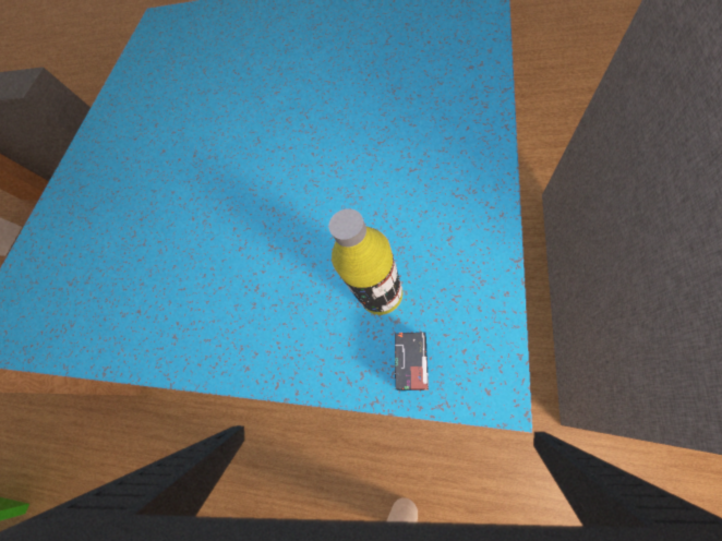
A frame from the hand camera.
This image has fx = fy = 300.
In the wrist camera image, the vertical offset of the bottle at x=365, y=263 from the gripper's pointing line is 2.4 inches up.
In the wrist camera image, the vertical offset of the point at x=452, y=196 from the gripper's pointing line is 6.3 inches up.
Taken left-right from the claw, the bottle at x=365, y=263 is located 0.9 inches to the left.
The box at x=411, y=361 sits 9.3 inches from the gripper's fingertips.
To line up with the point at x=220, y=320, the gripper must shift left.
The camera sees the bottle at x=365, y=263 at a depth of 11.0 inches.
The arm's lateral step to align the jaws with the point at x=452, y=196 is 3.7 inches to the right.
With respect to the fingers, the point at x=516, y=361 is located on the right.
